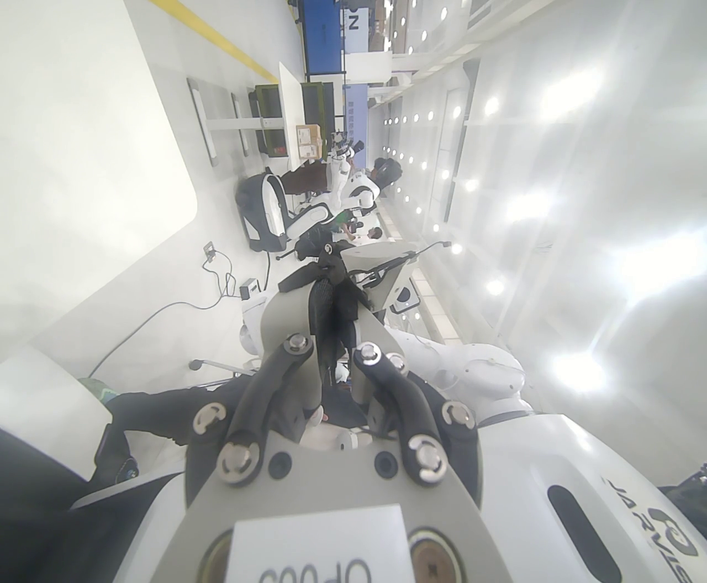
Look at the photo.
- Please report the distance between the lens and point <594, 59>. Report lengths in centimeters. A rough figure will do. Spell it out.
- two hundred seventy-six centimetres
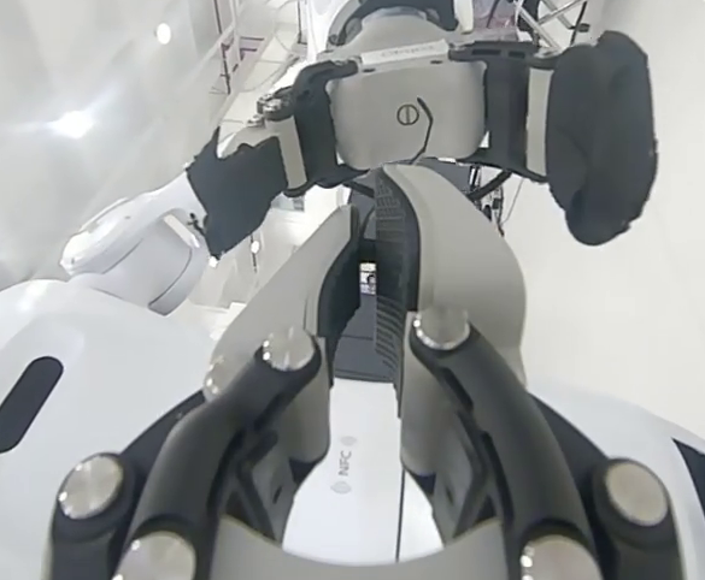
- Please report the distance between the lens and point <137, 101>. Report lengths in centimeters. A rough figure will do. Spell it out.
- five hundred ninety-eight centimetres
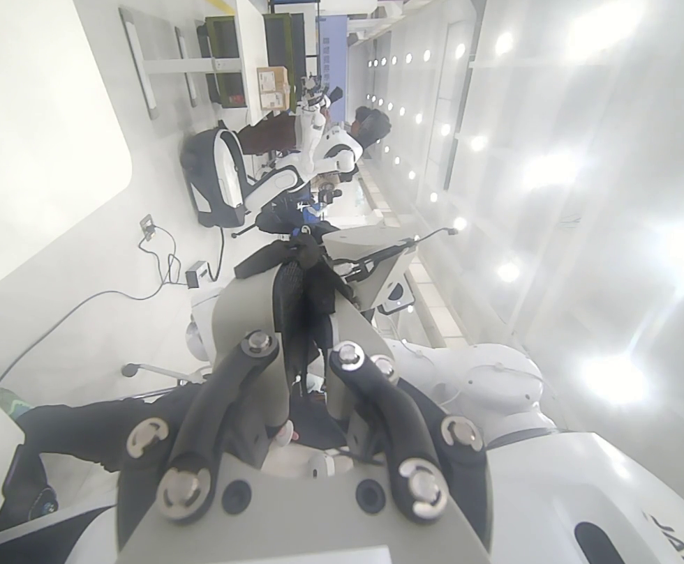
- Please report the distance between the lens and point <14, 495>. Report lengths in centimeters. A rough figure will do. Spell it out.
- fifty-five centimetres
